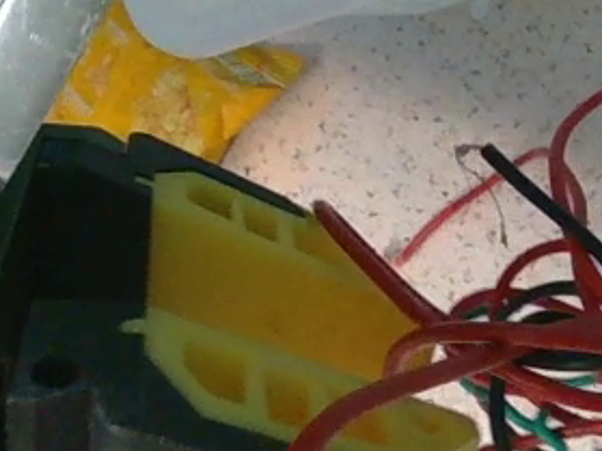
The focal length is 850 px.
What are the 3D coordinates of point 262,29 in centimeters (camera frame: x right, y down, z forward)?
(-1.0, -5.0, 21.4)

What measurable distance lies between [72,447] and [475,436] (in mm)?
64

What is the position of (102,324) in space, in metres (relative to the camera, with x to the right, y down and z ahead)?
(-0.028, 0.014, 0.117)

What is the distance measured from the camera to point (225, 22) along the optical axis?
8.68 inches

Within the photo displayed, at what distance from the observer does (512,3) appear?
284 mm

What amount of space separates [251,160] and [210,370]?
23.8 centimetres

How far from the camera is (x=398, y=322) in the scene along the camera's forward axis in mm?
164

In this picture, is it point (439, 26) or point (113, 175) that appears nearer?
point (113, 175)

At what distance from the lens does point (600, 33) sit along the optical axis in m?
0.264

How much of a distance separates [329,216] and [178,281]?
37 millimetres

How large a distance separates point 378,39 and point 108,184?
7.64 inches

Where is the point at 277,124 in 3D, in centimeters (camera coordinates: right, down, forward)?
(-1.0, -4.2, 34.5)

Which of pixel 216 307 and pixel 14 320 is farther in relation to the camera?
pixel 216 307

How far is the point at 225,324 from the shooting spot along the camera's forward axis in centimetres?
15.4

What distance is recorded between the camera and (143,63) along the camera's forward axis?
0.353m

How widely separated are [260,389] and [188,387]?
0.50 inches

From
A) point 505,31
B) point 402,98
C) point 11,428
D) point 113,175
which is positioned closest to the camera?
point 11,428

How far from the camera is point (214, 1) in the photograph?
0.241 metres

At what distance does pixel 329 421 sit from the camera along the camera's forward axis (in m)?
0.103

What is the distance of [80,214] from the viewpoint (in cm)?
14.4

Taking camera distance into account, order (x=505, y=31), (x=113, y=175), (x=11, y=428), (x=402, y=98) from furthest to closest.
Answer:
(x=402, y=98) > (x=505, y=31) > (x=113, y=175) > (x=11, y=428)

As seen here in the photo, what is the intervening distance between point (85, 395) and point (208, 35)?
0.458 feet

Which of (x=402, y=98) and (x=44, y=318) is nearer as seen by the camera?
(x=44, y=318)
